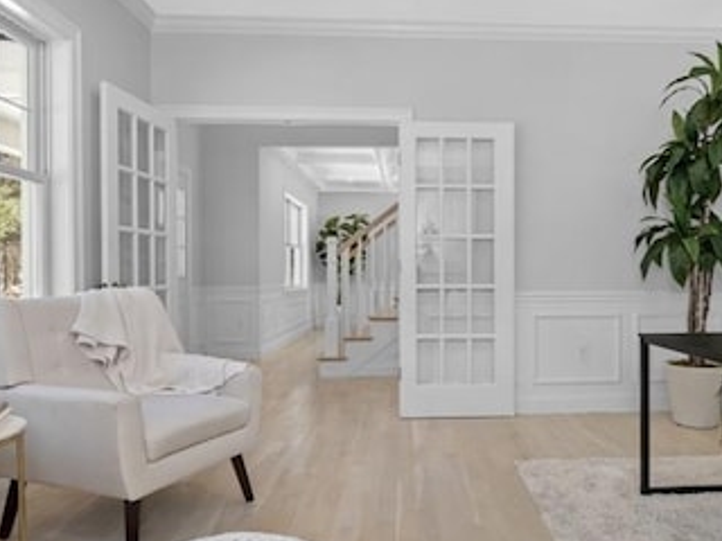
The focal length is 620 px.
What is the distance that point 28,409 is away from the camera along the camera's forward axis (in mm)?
2189

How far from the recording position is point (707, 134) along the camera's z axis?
3.65 meters

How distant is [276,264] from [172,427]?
5.40 metres

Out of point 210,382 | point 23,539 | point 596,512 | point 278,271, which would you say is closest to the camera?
point 23,539

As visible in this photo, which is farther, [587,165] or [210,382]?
[587,165]

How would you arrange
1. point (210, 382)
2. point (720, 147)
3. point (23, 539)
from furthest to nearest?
point (720, 147) > point (210, 382) > point (23, 539)

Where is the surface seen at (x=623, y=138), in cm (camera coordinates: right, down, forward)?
(178, -89, 399)

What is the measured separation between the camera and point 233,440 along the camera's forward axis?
252 cm

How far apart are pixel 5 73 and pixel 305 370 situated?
3.62 meters

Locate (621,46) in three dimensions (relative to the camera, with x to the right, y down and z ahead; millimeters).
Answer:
(1759, -1507, 3982)

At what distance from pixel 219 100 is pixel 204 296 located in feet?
9.53

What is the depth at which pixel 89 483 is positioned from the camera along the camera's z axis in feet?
6.95

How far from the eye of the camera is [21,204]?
3289mm

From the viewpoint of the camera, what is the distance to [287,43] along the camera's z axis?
13.6 feet

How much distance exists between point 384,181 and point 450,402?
6.56 m

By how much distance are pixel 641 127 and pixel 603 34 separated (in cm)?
66

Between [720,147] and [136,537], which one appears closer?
[136,537]

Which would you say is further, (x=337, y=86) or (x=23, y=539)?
(x=337, y=86)

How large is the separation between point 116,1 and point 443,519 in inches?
131

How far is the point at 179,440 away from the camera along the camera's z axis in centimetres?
226

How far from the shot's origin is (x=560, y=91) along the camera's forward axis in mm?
4026

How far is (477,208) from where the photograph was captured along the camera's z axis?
405cm

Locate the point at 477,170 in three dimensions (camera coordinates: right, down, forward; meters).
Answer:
(0.78, -0.66, 4.01)
